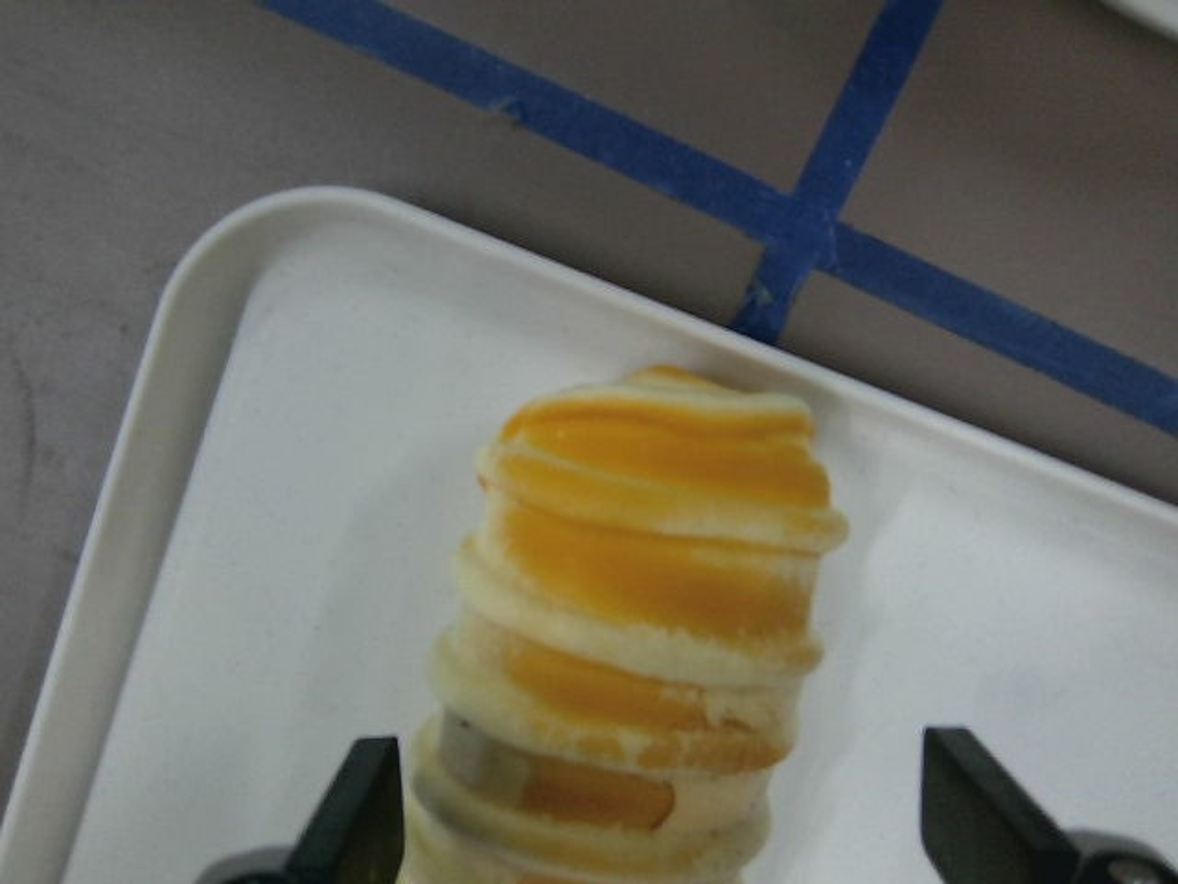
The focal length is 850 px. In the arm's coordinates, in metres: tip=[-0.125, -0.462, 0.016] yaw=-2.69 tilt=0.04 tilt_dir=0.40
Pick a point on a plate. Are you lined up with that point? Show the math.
Plate: pixel (345, 339)
Where the gripper would land: (657, 756)
Error right in the picture ≈ -0.060 m
Error up in the picture ≈ 0.079 m
Picture right, in the arm's axes = (cos(yaw), sin(yaw)) = (cos(-2.69), sin(-2.69)) = (-0.900, -0.436)
Picture up, in the arm's axes = (-sin(yaw), cos(yaw)) = (0.436, -0.900)
Move = error right * picture right + error up * picture up = -0.060 * (-0.900, -0.436) + 0.079 * (0.436, -0.900) = (0.088, -0.045) m
Goal = tip + move = (-0.125, -0.462) + (0.088, -0.045) = (-0.037, -0.507) m
Distance to move = sqrt(0.088^2 + (-0.045)^2) = 0.099 m
Lined up (within 0.02 m)? 0.099 >= 0.02, so no
